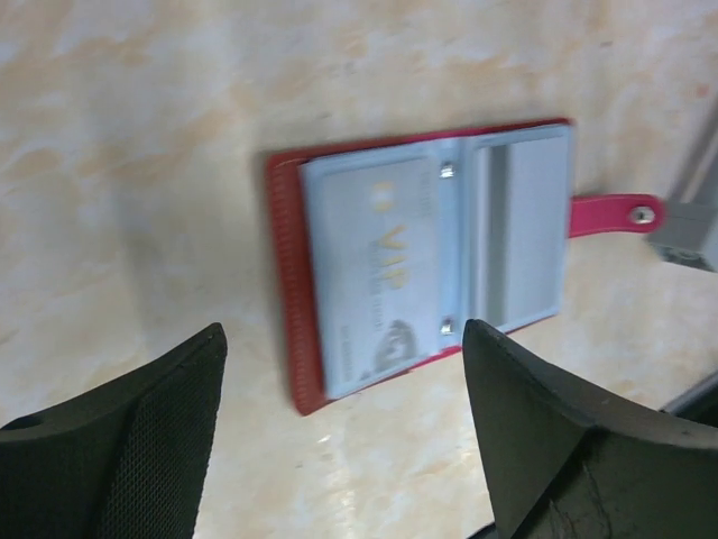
[request] What is the true 3D distance from the point at [478, 460] to the point at [627, 127] (centimetres)?
[reply] 20.1 centimeters
[request] What is the true 3D distance from the point at [500, 39] to the point at [711, 321] (centimetres)?
[reply] 31.0 centimeters
[request] What is the true 3D distance from the point at [81, 64] to the point at [192, 368] (centimetres)?
[reply] 9.2 centimeters
[request] What is the distance between the camera and the point at [81, 64] (centimetres)?
[reply] 13.3 centimeters
[request] How much larger is the depth of the point at [478, 460] than that of the point at [277, 318] (centimetres)?
[reply] 8.9 centimeters
[request] How far away does the point at [711, 321] sit from the point where this was shot (centimetres)?
[reply] 38.0 centimeters
[request] Camera distance of the point at [627, 127] (centimetres)?
[reply] 26.4 centimeters
